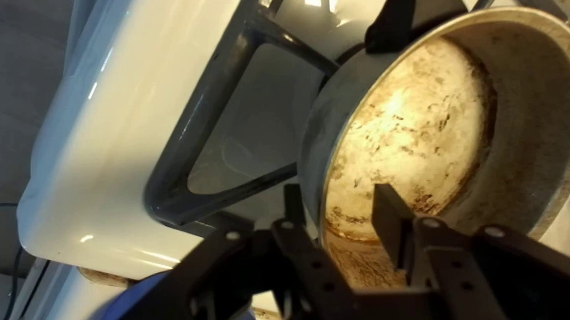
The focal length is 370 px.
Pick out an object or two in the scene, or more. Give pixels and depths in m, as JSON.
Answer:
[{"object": "black handle", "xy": [421, 10], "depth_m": 0.150}, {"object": "worn metal saucepan", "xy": [527, 130], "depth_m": 0.230}]

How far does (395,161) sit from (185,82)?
134 millimetres

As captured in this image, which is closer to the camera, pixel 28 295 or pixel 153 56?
pixel 153 56

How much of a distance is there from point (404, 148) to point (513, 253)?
12.5 cm

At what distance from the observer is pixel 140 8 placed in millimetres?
174

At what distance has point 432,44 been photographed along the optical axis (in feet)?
0.685

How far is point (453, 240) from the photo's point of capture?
11.8 centimetres

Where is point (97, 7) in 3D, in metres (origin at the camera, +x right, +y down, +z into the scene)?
(-0.120, -0.098, 0.233)

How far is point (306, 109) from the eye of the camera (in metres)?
0.243

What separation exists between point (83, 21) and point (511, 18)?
0.915ft

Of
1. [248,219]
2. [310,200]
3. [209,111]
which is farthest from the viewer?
[248,219]

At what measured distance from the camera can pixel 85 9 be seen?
27.6cm

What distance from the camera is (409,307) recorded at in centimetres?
9.1

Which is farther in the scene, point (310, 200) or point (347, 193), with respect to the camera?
point (347, 193)

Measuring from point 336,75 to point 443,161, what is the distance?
0.358 feet

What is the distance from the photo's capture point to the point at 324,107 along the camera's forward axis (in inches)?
6.93

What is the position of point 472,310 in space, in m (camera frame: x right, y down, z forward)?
(0.040, 0.032, 0.080)

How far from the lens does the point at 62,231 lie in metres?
0.206
